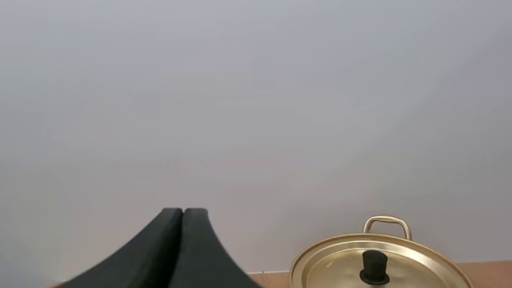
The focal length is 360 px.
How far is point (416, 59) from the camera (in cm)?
41.7
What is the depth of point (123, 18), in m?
0.418
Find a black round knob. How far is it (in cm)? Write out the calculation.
Position in the image: (374, 273)
Endpoints: (374, 250), (374, 284)
Size in the image = 284 - 250 = 34 px
Actual size ≈ 3.2 cm
Depth = focal length · actual size / size in the image = 360 · 3.2 / 34 = 33.9 cm
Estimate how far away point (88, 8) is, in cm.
41.6
